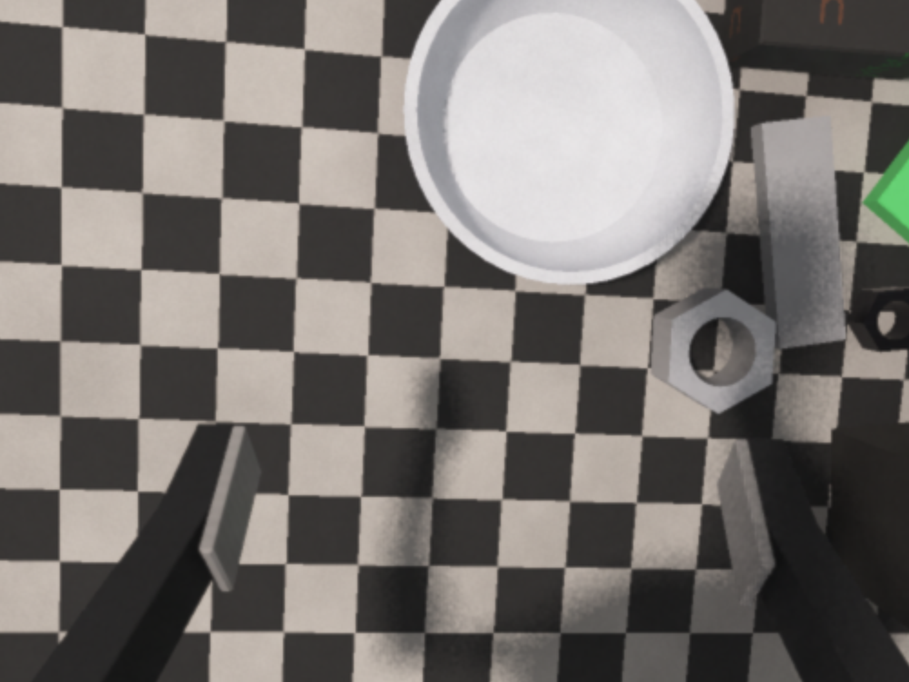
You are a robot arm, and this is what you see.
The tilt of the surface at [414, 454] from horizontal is 0°.
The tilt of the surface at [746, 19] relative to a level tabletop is 90°.
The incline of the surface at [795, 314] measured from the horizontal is 0°.
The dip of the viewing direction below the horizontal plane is 82°.
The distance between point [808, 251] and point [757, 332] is 3.3 cm.
